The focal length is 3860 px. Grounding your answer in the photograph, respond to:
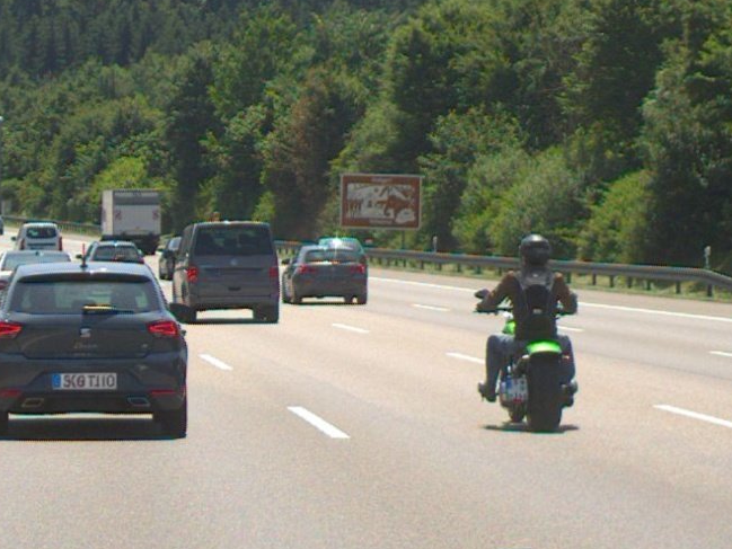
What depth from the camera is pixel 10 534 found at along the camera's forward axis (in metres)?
20.9

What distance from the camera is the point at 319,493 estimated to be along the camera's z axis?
24328mm

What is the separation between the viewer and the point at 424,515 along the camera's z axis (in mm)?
22381

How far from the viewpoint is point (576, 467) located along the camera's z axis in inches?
1066

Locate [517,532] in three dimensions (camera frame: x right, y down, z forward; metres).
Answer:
(0.82, 1.40, 21.05)

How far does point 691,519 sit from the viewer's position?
2236 cm

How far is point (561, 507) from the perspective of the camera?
23189mm

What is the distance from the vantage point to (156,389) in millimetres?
29532

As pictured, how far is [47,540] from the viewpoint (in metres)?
20.4

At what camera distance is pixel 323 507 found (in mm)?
23078
